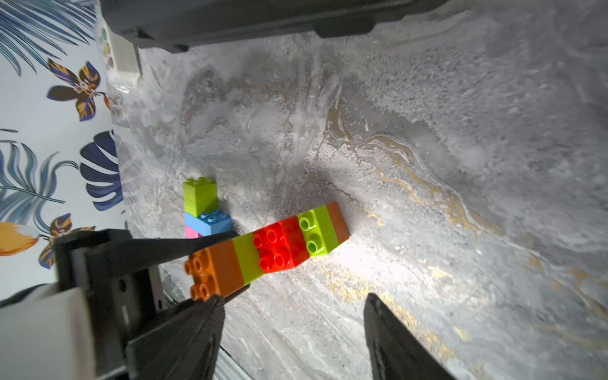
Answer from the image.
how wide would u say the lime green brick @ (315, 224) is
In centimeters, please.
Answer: 2.3 centimeters, roughly.
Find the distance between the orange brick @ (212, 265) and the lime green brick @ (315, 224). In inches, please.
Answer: About 2.9 inches apart.
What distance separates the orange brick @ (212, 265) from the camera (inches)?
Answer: The orange brick @ (212, 265) sits about 5.4 inches away.
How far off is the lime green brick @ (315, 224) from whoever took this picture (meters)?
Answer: The lime green brick @ (315, 224) sits about 0.151 meters away.
